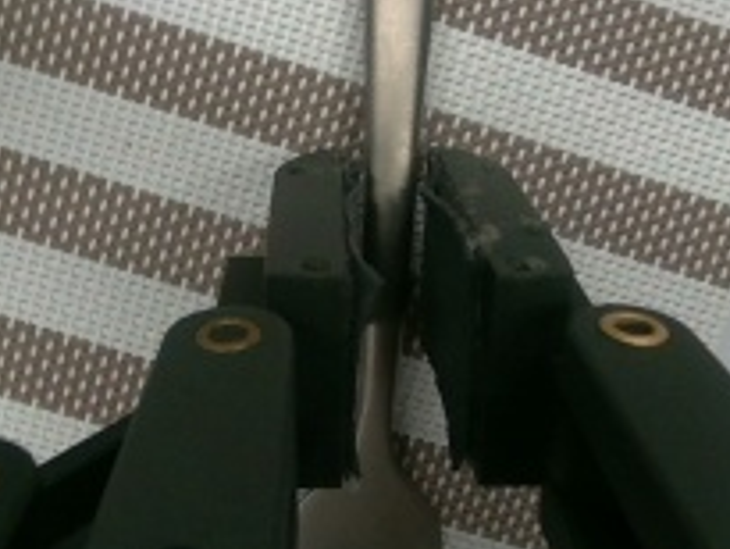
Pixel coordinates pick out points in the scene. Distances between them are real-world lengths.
[INFO] pixel (357, 101)–pixel (525, 351) distance: 4.4 centimeters.
[INFO] pixel (51, 390)–pixel (692, 297) distance: 9.3 centimeters.
[INFO] pixel (329, 5)–pixel (560, 504) distance: 6.9 centimeters.
[INFO] pixel (525, 351) range from camera: 7.7 centimeters.
[INFO] pixel (454, 37) depth: 10.6 centimeters.
[INFO] pixel (560, 504) depth (from camera): 7.6 centimeters.
